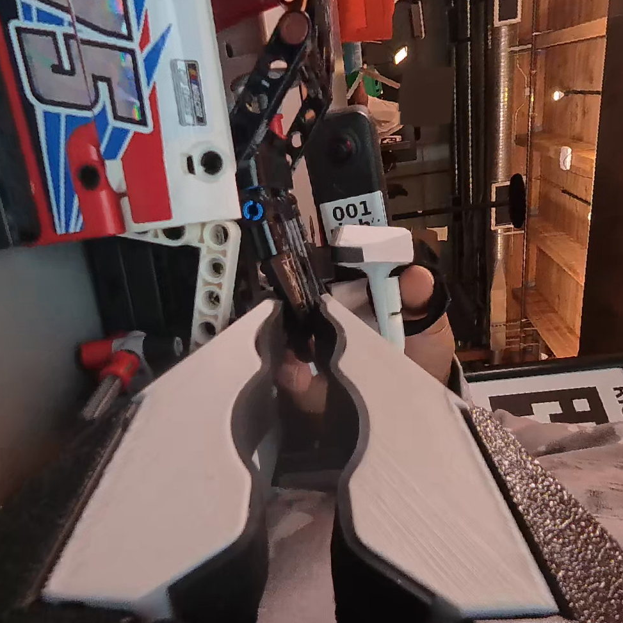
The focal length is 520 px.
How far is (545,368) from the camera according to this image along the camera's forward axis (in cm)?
78.1

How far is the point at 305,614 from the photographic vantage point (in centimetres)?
21.7

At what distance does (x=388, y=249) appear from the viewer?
0.21 metres

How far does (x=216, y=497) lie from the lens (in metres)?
0.07

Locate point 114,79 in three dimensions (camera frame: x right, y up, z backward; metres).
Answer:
(-0.040, 0.046, -0.109)

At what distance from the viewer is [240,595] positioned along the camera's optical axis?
0.228ft

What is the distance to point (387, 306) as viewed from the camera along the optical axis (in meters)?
0.22

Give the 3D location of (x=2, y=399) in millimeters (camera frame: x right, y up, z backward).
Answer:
(-63, -19, -103)

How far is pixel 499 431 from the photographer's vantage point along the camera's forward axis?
8.9cm

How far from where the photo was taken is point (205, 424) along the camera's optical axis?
89 mm

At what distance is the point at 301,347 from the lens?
0.483 ft
